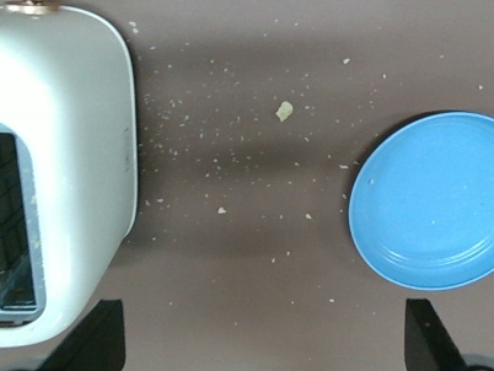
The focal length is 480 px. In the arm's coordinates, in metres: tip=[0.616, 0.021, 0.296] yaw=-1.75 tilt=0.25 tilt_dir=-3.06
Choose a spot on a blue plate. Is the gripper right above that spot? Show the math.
Blue plate: pixel (447, 198)
Going straight down, the gripper lands at: (263, 90)
Error right in the image ≈ 0.187 m
Error up in the image ≈ -0.121 m
Image right, in the arm's axes = (cos(yaw), sin(yaw)) = (cos(-1.75), sin(-1.75)) = (-0.178, -0.984)
Image up, in the arm's axes = (-sin(yaw), cos(yaw)) = (0.984, -0.178)
Move = error right * image right + error up * image up = 0.187 * (-0.178, -0.984) + (-0.121) * (0.984, -0.178) = (-0.152, -0.162) m
Target = tip + move = (0.616, 0.021) + (-0.152, -0.162) = (0.464, -0.141) m
Distance to move = sqrt((-0.152)^2 + (-0.162)^2) = 0.222 m
Lined up (within 0.02 m)? 0.222 >= 0.02, so no
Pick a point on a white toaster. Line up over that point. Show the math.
White toaster: pixel (11, 186)
Going straight down, the gripper lands at: (263, 90)
Error right in the image ≈ -0.175 m
Error up in the image ≈ -0.028 m
Image right, in the arm's axes = (cos(yaw), sin(yaw)) = (cos(-1.75), sin(-1.75)) = (-0.178, -0.984)
Image up, in the arm's axes = (-sin(yaw), cos(yaw)) = (0.984, -0.178)
Move = error right * image right + error up * image up = -0.175 * (-0.178, -0.984) + (-0.028) * (0.984, -0.178) = (0.004, 0.177) m
Target = tip + move = (0.616, 0.021) + (0.004, 0.177) = (0.620, 0.198) m
Distance to move = sqrt(0.004^2 + 0.177^2) = 0.177 m
Lined up to begin with (within 0.02 m)? 0.177 >= 0.02, so no
